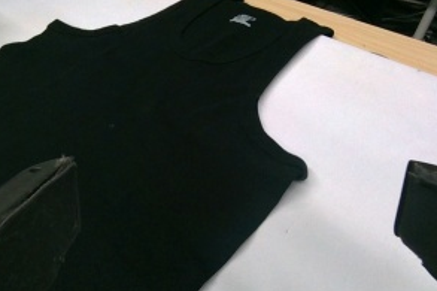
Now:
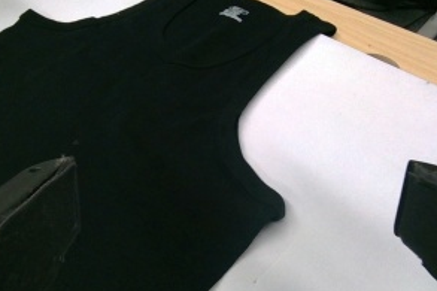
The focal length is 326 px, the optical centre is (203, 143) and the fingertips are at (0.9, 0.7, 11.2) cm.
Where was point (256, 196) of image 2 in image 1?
[281, 161]
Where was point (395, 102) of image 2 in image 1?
[393, 86]
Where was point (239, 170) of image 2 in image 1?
[263, 142]
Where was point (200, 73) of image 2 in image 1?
[219, 68]
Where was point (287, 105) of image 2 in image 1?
[298, 90]
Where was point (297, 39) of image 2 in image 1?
[301, 39]
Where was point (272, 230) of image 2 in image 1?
[297, 189]
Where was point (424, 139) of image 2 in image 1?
[421, 114]
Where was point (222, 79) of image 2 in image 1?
[239, 72]
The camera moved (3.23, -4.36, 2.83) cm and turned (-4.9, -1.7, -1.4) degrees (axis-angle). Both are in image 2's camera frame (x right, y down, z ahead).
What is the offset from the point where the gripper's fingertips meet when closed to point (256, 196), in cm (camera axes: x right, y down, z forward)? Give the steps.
Match in image 1: (281, 161)
Lens distortion: small
Without the rotation = (281, 161) rotated by (4.9, 1.7, 1.4) degrees = (291, 135)
Shift in y = 135 - 196 = -61 px
Pixels from centre = 135 - 143 = -8 px
Depth = (focal length * move down - pixels from centre * move ahead) / shift = (326 * (-4.36) - (-8) * 2.83) / (-61) = (-1421.36 - (-22.64)) / (-61) = -1398.72 / (-61) = 22.9 cm
Right of the camera = (x - centre x) * depth / focal length = (256 - 203) * 22.9 / 326 = 3.7 cm
Down from the camera = (y - centre y) * depth / focal length = (196 - 143) * 22.9 / 326 = 3.7 cm
From the fingertips = (right, down, depth) - fingertips = (3.7, 3.7, 22.9) - (0.9, 0.7, 11.2) = (2.8, 3.0, 11.7) cm
Between the fingers? no
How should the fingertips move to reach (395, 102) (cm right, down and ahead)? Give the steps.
Match in image 1: (393, 86)
Lens distortion: small
Without the rotation = (393, 86) rotated by (4.9, 1.7, 1.4) degrees = (412, 60)
Shift in y = 60 - 102 = -42 px
Pixels from centre = 60 - 143 = -83 px
Depth = (focal length * move down - pixels from centre * move ahead) / shift = (326 * (-4.36) - (-83) * 2.83) / (-42) = (-1421.36 - (-234.89)) / (-42) = -1186.47 / (-42) = 28.2 cm
Right of the camera ~ 16.8 cm
Down from the camera ~ -3.6 cm
From the fingertips = (right, down, depth) - fingertips = (16.8, -3.6, 28.2) - (0.9, 0.7, 11.2) = (15.9, -4.3, 17.0) cm
Between the fingers? no
